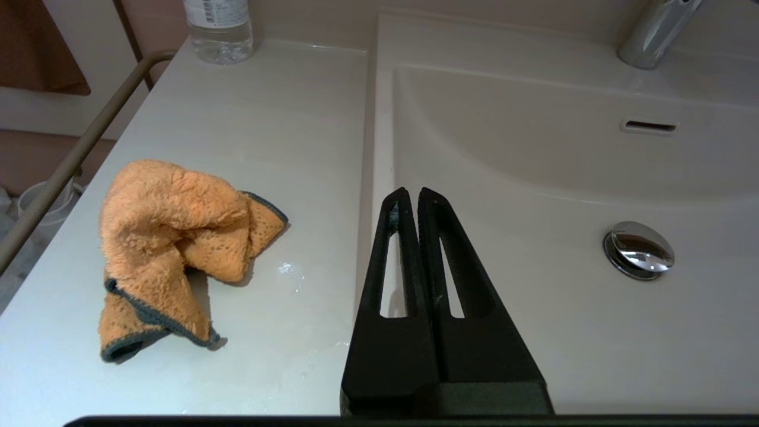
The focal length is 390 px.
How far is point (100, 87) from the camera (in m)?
0.564
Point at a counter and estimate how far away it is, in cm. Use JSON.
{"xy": [267, 119], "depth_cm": 39.3}
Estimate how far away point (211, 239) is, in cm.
26.1
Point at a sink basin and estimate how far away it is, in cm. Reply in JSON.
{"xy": [533, 166], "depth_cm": 43.8}
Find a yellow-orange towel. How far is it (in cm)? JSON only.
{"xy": [178, 237], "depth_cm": 25.7}
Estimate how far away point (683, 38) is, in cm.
46.5
